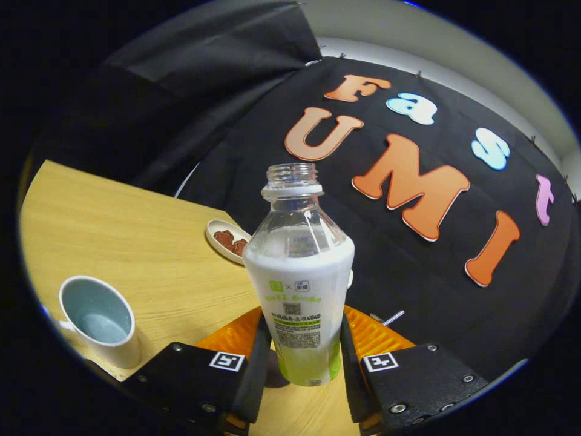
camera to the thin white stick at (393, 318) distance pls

363 millimetres

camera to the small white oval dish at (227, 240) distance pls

532 millimetres

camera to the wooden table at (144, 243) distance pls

321 millimetres

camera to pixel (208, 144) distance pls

949 millimetres

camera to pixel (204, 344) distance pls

80 millimetres

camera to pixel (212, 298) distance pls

303 millimetres

